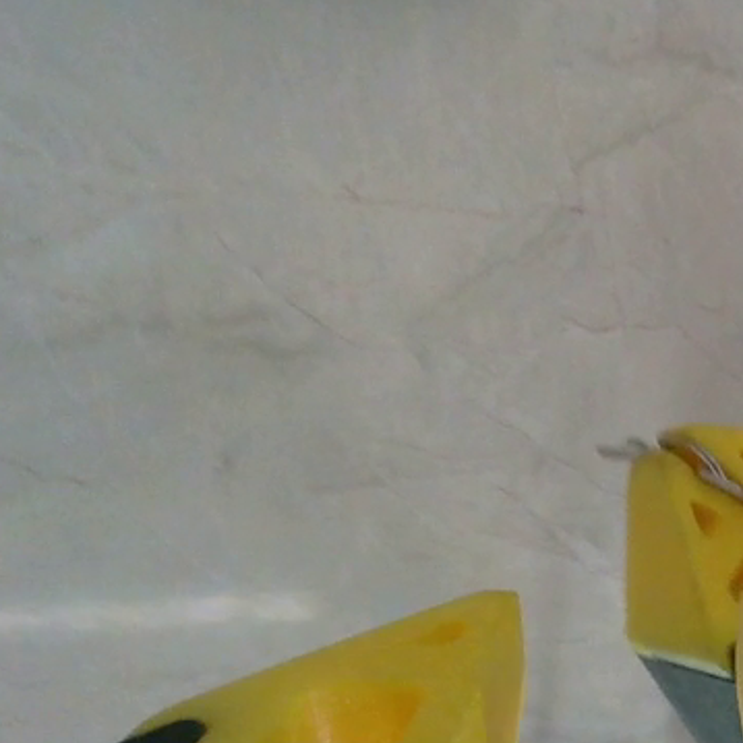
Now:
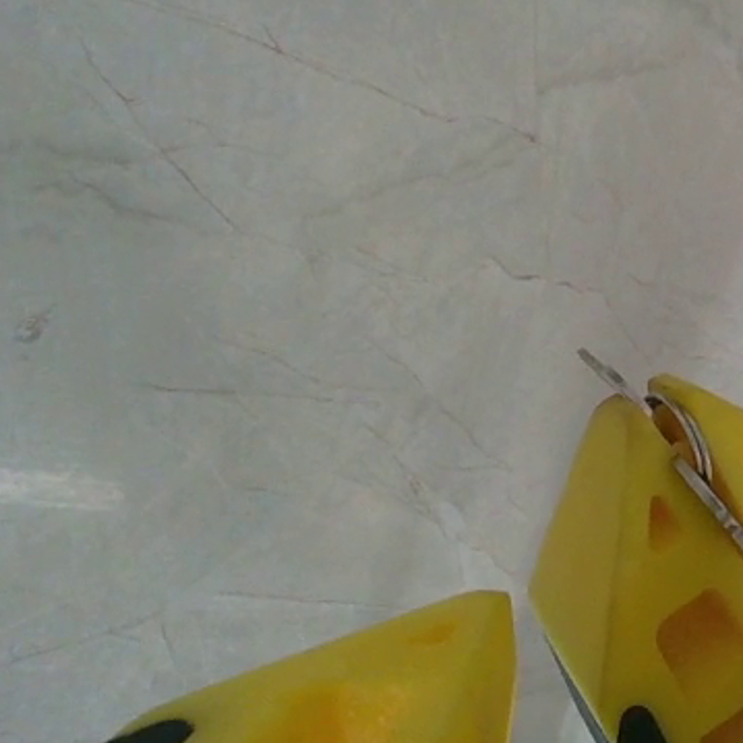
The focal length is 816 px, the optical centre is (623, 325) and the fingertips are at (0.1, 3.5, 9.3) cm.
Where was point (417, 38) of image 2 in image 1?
[463, 157]
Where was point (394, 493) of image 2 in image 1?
[533, 541]
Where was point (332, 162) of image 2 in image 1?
[419, 275]
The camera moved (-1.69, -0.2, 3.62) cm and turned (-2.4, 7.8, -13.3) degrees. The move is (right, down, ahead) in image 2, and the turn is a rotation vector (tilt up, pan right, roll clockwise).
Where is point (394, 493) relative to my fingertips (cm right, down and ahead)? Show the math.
Same point in image 1: (533, 541)
Lens distortion: small
With the camera's turn undone = (533, 541) rotated by (2.4, -7.8, 13.3) degrees = (376, 471)
Parallax in y = 471 - 493 = -22 px
Pixels from centre = 471 - 325 = 146 px
Depth = (focal length * move down - pixels from centre * move ahead) / parallax = (816 * (-0.2) - 146 * 3.62) / (-22) = (-163.2 - 528.52) / (-22) = -691.72 / (-22) = 31.4 cm
Right of the camera = (x - centre x) * depth / focal length = (394 - 623) * 31.4 / 816 = -8.8 cm
Down from the camera = (y - centre y) * depth / focal length = (493 - 325) * 31.4 / 816 = 6.5 cm
From the fingertips = (right, down, depth) - fingertips = (-8.8, 6.5, 31.4) - (0.1, 3.5, 9.3) = (-8.9, 3.0, 22.1) cm
If I closed now, would that point be between the fingertips? no
